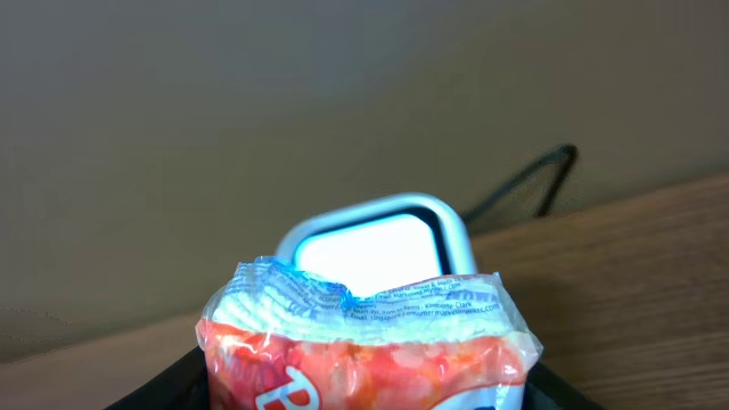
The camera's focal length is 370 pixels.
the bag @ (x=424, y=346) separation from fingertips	33 mm.
